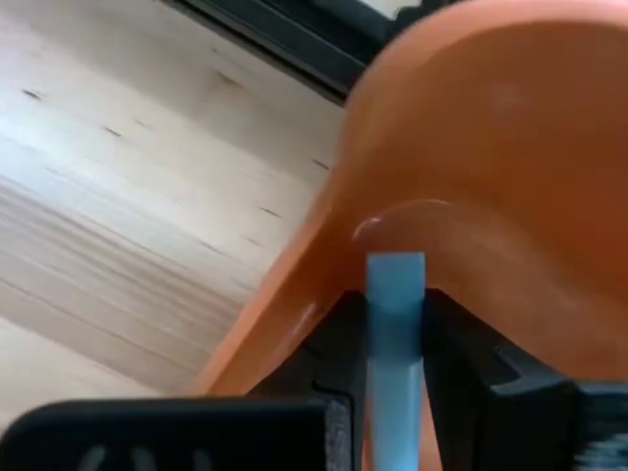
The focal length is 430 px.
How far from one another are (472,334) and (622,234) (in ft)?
0.232

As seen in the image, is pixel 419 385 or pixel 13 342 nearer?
pixel 419 385

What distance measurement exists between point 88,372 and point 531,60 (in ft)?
0.458

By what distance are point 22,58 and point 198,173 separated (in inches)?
2.18

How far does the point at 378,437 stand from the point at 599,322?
0.248 ft

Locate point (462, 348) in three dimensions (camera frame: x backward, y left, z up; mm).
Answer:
(-70, -25, -19)

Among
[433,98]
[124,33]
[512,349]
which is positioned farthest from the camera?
[124,33]

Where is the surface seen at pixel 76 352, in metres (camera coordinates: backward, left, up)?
(-0.125, 0.066, -0.033)

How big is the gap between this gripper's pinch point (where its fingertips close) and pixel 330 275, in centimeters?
2.3

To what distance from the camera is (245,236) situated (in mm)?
124

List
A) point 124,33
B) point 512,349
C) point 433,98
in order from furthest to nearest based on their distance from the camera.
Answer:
point 124,33 > point 433,98 > point 512,349

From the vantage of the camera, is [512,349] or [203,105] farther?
[203,105]

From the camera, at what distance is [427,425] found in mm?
110

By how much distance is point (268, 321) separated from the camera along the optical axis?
0.401 ft

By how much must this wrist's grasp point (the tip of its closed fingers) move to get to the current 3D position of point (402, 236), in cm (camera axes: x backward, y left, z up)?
(-1.4, -0.5, 1.9)

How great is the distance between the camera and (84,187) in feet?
0.404

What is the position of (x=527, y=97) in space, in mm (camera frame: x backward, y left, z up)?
(-95, -50, 33)

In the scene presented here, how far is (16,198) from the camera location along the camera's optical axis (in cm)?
12.3

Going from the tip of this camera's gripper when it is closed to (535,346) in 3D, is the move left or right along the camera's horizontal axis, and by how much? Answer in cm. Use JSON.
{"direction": "right", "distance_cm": 4.6}

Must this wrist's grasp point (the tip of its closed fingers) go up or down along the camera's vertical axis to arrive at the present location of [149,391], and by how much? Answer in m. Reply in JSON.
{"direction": "down", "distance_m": 0.026}

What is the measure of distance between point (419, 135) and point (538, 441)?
3.12 inches

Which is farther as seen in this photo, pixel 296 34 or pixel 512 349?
pixel 296 34

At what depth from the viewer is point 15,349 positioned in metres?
0.124

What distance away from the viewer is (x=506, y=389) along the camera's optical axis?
0.186 feet

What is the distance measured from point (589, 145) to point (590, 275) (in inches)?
1.64

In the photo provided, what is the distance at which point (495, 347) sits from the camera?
0.070 meters

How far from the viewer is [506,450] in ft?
0.172
